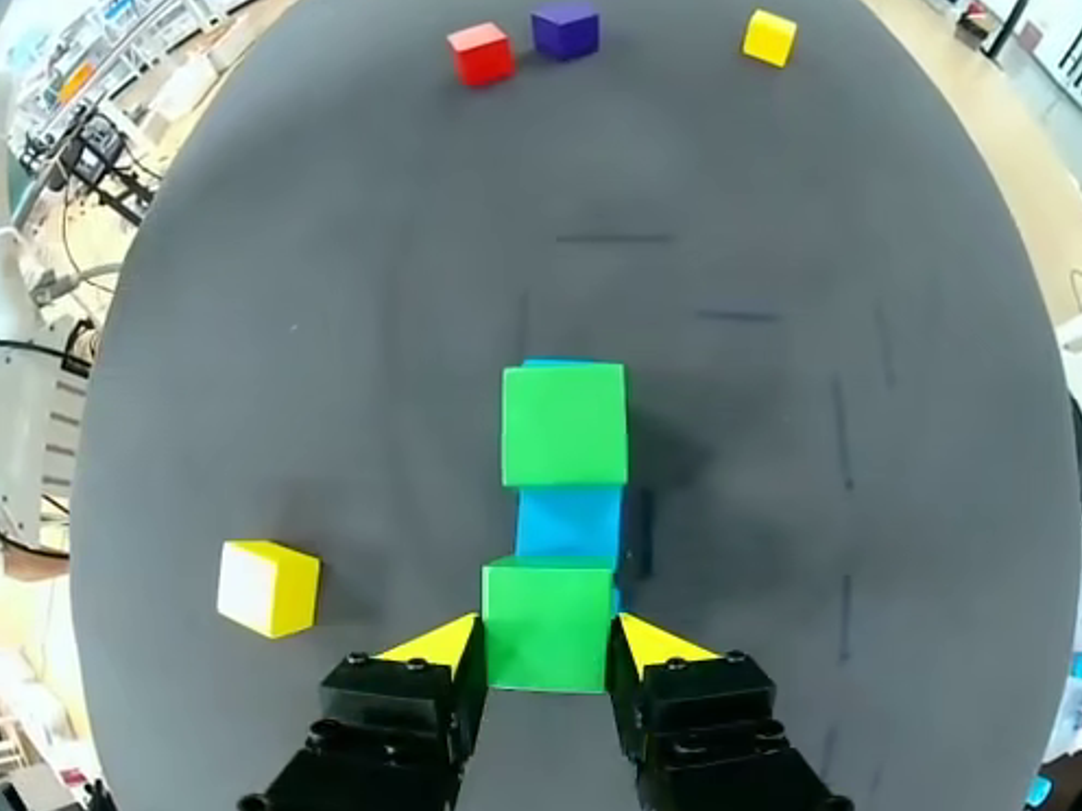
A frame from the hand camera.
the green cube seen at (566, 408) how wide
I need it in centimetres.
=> Probably around 3 centimetres.
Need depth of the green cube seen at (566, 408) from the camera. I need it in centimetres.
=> Around 11 centimetres.
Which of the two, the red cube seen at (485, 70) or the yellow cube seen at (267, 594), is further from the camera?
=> I think the red cube.
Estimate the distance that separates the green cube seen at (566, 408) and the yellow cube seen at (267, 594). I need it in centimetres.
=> Somewhere around 13 centimetres.
